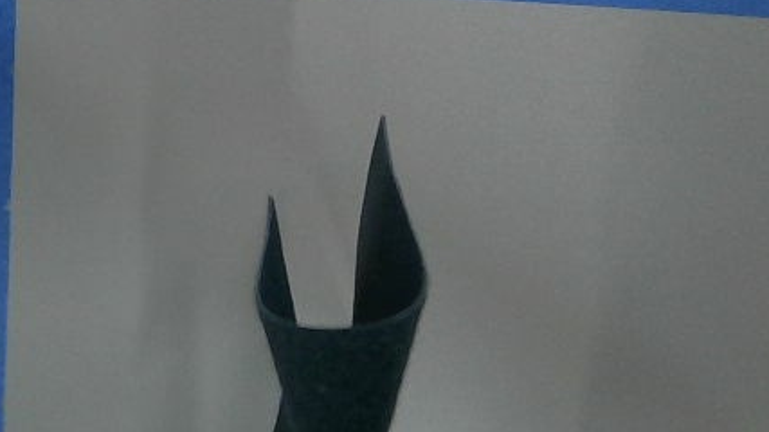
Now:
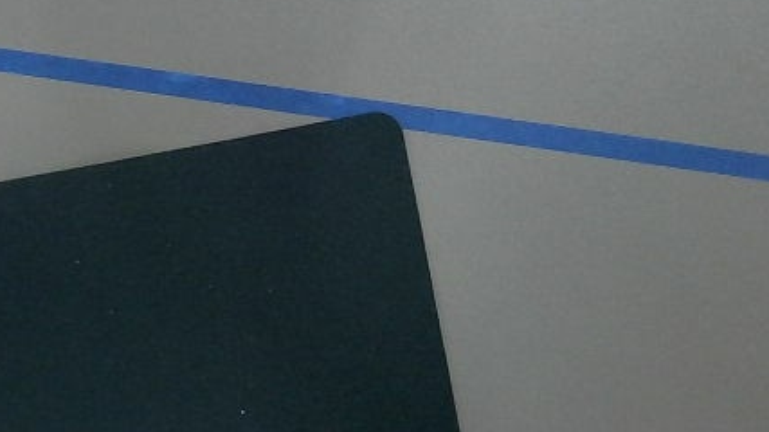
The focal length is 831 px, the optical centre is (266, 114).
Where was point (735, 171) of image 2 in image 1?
out of view
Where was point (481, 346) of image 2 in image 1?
[644, 214]
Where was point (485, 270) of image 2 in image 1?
[647, 140]
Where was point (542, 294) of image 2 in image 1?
[706, 159]
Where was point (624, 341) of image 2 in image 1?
out of view
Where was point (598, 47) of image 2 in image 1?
out of view
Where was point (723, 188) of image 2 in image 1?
out of view
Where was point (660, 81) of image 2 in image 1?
out of view
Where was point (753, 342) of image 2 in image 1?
out of view
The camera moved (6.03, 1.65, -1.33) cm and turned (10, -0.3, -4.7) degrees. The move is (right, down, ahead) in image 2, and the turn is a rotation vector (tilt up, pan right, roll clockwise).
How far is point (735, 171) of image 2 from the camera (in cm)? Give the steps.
Same point in image 1: out of view, so can't triangulate
Depth by eye ≈ 32.5 cm
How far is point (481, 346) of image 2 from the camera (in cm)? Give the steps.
Same point in image 1: (644, 214)
Lens distortion: small
With the camera's turn undone = (644, 214) rotated by (-10, 0.3, 4.7) degrees = (649, 399)
Disparity in x = 649 - 481 = 168 px
Pixels from centre = 649 - 266 = 383 px
Depth = (focal length × move right - pixels from centre × move ahead) / disparity = (831 × 6.03 - 383 × (-1.33)) / 168 = (5010.93 - (-509.39)) / 168 = 5520.32 / 168 = 32.9 cm
